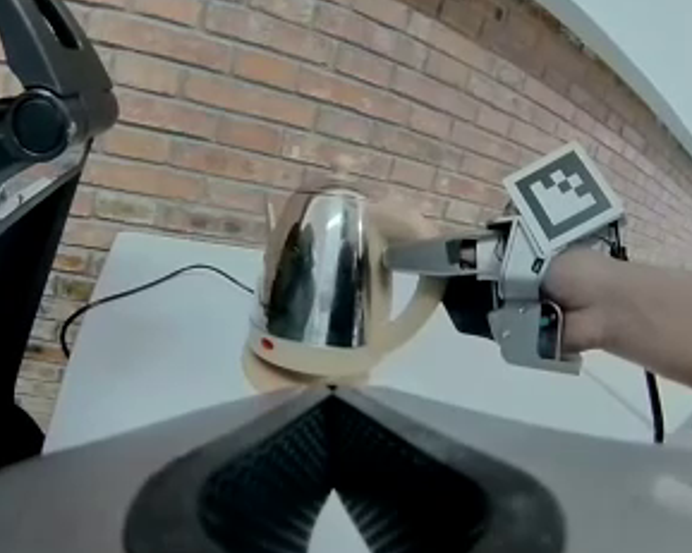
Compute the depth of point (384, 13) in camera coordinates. 56.2 cm.
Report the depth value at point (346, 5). 53.1 cm.
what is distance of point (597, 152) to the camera 100.2 cm.
